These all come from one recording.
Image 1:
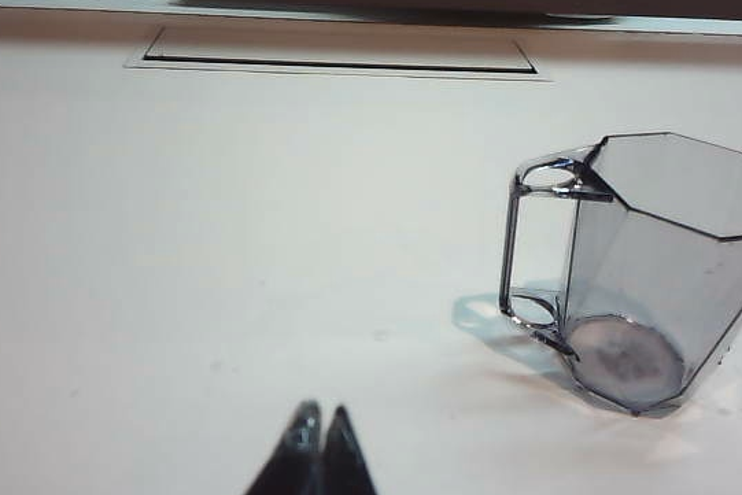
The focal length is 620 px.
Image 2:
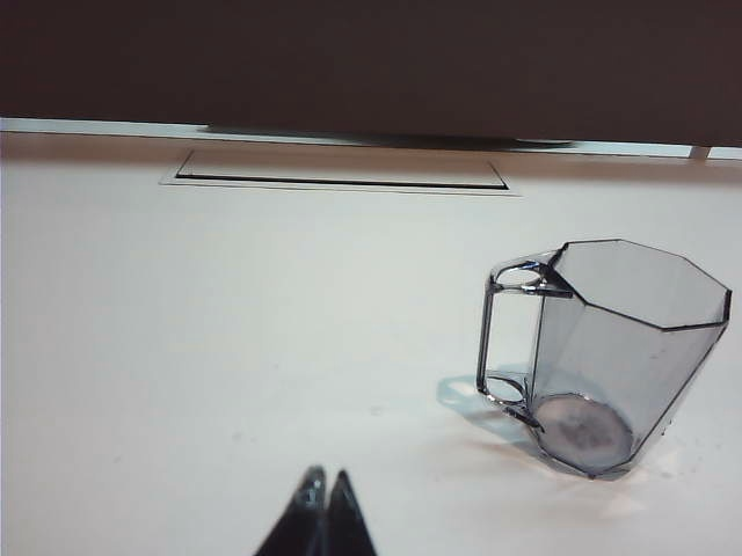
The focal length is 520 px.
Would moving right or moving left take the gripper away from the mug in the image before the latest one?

Left.

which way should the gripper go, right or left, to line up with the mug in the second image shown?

Right.

